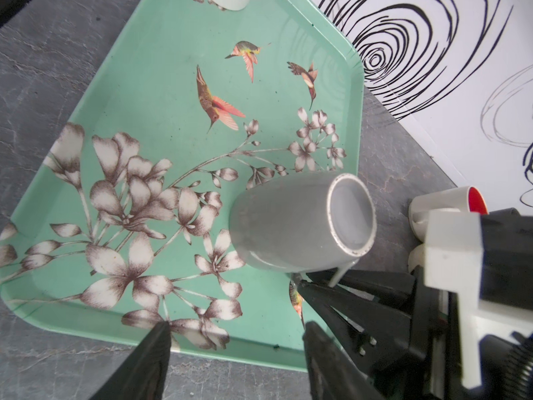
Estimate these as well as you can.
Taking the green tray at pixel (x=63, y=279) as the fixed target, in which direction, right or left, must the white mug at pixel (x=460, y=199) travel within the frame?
Left.
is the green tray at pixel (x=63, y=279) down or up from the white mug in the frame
Down.
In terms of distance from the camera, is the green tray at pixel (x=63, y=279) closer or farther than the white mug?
Closer.
